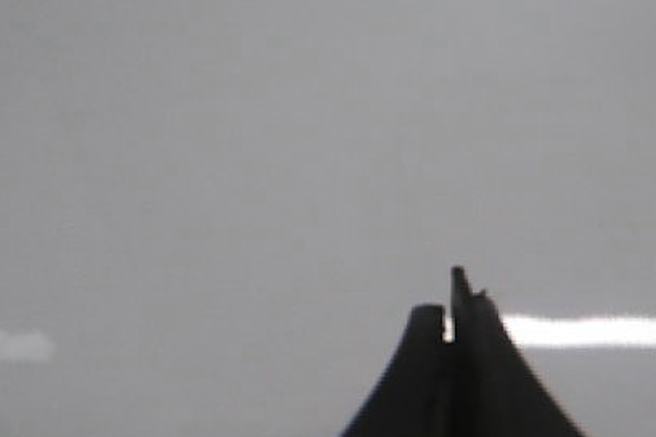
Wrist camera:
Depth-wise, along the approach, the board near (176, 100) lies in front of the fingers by 26.9 centimeters.
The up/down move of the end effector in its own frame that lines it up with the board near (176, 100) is 4.3 centimeters down.
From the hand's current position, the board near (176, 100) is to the left.
